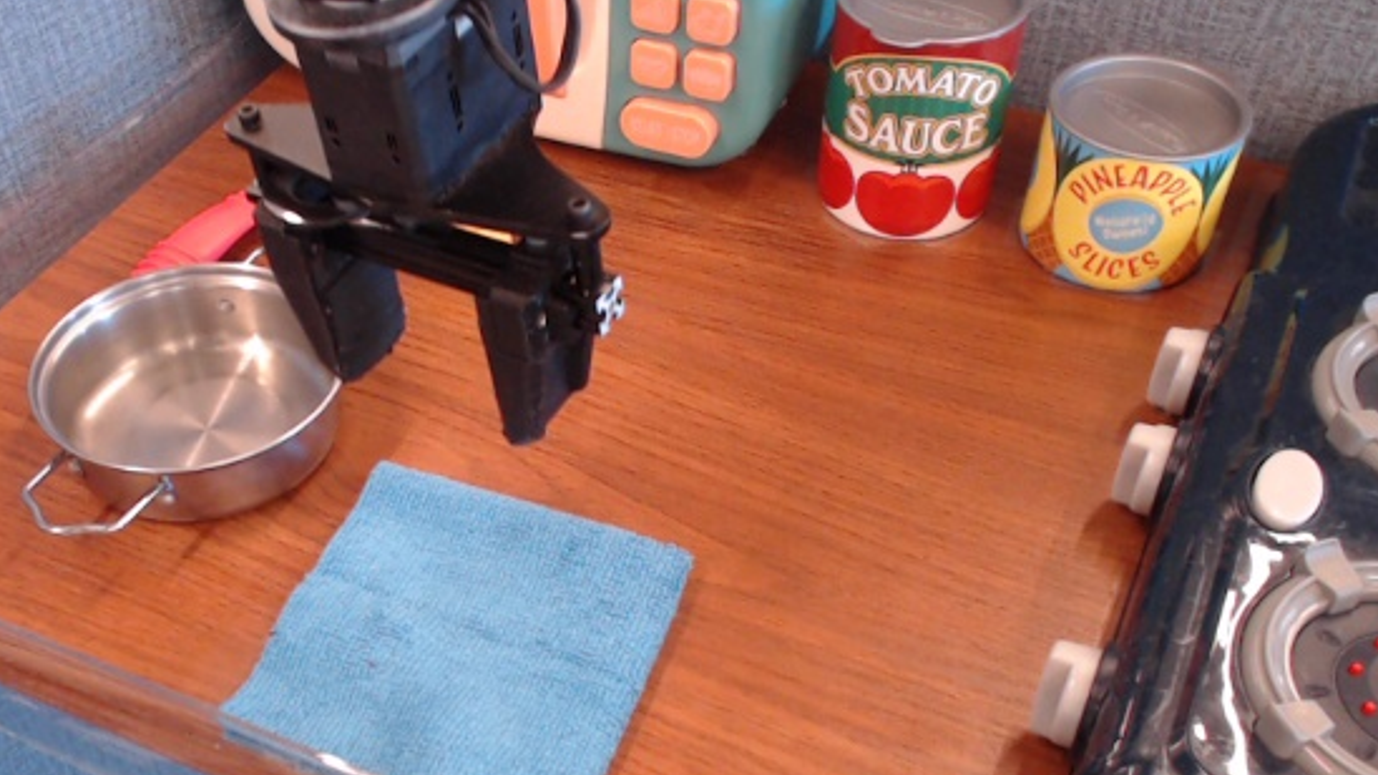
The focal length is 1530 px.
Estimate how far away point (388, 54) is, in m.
0.30
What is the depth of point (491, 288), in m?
0.33
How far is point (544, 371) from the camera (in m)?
0.34
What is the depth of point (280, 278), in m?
0.37
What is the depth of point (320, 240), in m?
0.36
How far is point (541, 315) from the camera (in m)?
0.33
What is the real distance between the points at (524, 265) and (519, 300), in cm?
0.9
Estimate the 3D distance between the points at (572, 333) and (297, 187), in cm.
7.4
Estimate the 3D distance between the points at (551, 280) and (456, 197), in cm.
2.7
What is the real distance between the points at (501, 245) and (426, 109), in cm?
4.0
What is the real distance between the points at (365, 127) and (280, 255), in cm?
5.5
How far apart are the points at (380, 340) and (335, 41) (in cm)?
11.2
